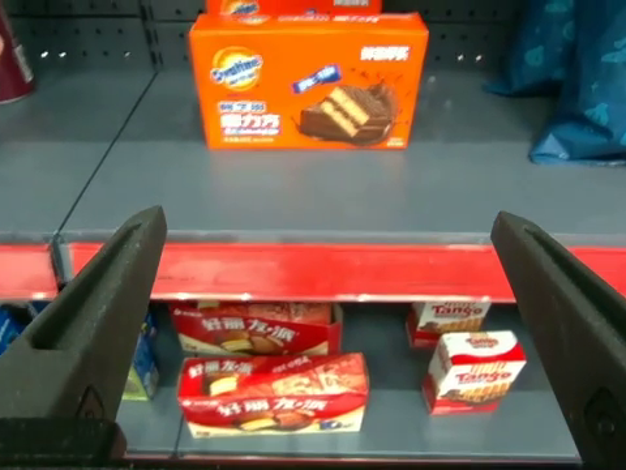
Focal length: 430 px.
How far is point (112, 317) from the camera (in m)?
0.087
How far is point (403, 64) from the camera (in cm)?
33.7
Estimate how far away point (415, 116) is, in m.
0.422
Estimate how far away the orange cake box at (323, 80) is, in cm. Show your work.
Actual size ≈ 18.0 cm
Opposite edges: (196, 80), (419, 80)
Apparent size = 419 − 196 = 223 px
Distance from the camera = focal length × actual size / apparent size = 430 × 18.0 / 223 = 34.7 cm
